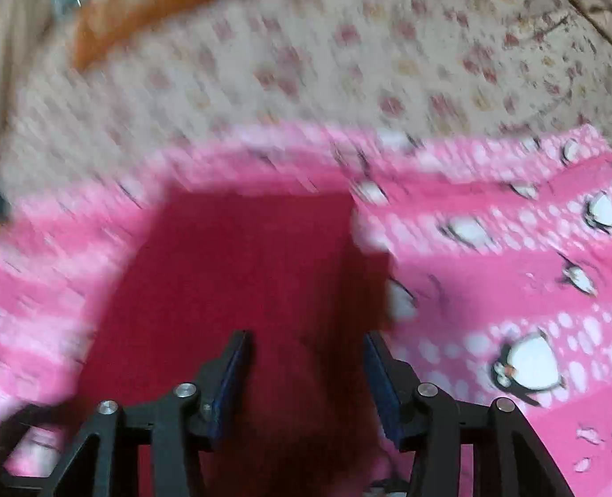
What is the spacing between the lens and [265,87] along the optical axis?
282mm

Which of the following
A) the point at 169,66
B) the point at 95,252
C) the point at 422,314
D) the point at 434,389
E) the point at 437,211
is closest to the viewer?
the point at 434,389

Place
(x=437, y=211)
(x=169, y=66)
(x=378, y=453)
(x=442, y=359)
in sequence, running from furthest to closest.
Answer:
(x=169, y=66) → (x=437, y=211) → (x=442, y=359) → (x=378, y=453)

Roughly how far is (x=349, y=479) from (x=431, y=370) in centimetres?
7.8

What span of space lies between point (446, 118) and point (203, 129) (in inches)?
11.47

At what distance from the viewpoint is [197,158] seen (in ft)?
0.909

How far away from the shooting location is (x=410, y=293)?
18.1 cm

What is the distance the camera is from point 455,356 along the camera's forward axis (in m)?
0.137

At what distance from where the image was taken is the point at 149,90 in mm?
292

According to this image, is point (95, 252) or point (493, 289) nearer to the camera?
point (493, 289)

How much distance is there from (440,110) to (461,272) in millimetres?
195

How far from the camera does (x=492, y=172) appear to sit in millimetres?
241

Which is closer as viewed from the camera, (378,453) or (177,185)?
(378,453)

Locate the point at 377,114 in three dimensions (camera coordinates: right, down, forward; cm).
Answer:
(8.0, -15.1, 27.2)

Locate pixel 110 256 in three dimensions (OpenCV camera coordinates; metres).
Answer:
(-0.279, 0.007, 0.317)

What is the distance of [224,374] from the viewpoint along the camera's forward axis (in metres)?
0.084

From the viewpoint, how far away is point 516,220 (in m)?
0.217

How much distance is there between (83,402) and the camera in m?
0.116

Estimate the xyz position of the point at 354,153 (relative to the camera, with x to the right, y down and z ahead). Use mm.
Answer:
(48, -94, 256)

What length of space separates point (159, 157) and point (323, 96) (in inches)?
7.91

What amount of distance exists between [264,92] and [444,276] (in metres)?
0.273

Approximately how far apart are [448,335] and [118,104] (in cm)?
49.2

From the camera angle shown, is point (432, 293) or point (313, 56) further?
point (313, 56)
